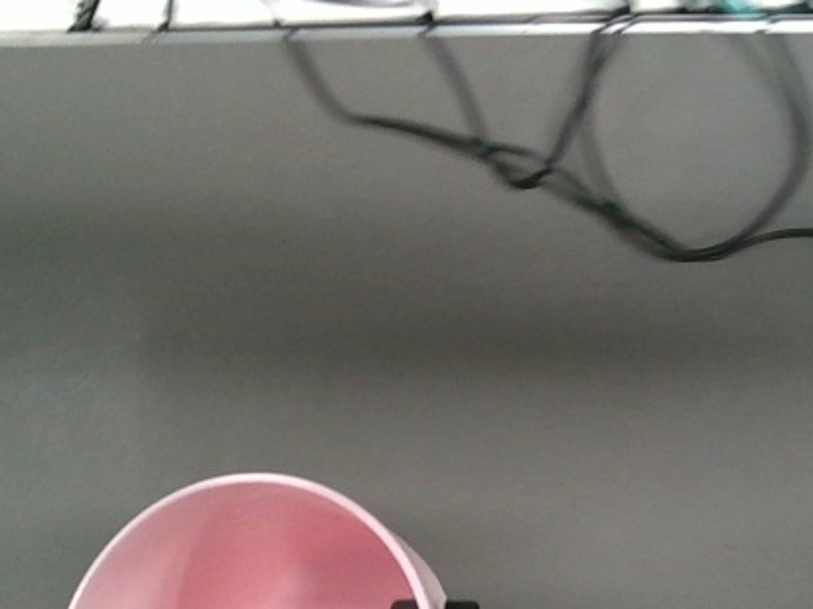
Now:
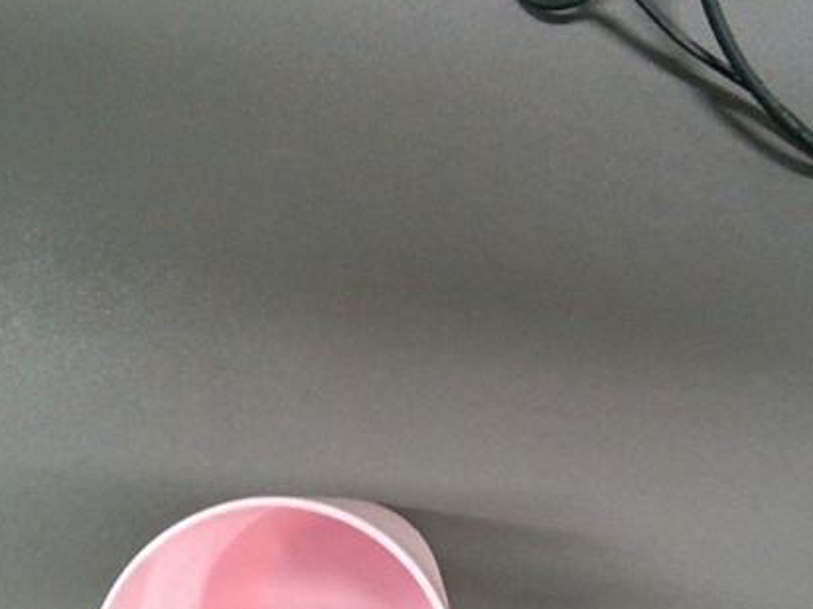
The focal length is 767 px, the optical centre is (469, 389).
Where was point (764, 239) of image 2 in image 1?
[649, 299]
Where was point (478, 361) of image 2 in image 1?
[500, 384]
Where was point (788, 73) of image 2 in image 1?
[654, 204]
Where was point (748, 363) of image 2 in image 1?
[647, 368]
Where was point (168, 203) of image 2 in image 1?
[319, 315]
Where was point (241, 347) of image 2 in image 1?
[370, 390]
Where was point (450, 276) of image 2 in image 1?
[479, 339]
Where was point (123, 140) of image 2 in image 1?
[289, 283]
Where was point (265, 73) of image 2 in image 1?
[363, 236]
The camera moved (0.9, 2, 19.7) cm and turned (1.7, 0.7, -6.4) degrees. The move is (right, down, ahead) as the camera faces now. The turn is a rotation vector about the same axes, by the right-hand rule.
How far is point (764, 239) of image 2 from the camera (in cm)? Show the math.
In image 1: (649, 299)
Lens distortion: small
Corrected for the turn = (649, 299) rotated by (-1.7, -0.7, 6.4) degrees = (646, 342)
Parallax in x = 646 - 764 = -118 px
Pixels from centre = 646 - 469 = 177 px
Depth = (focal length * move right - pixels from centre * move ahead) / parallax = (767 * 0.9 - 177 * 19.7) / (-118) = (690.3 - 3486.9) / (-118) = -2796.6 / (-118) = 23.7 cm
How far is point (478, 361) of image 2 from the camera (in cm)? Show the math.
In image 1: (500, 384)
Lens distortion: small
Corrected for the turn = (500, 384) rotated by (-1.7, -0.7, 6.4) degrees = (490, 410)
Parallax in y = 410 - 361 = 49 px
Pixels from centre = 410 - 389 = 21 px
Depth = (focal length * move down - pixels from centre * move ahead) / parallax = (767 * 2 - 21 * 19.7) / 49 = (1534 - 413.7) / 49 = 1120.3 / 49 = 22.9 cm
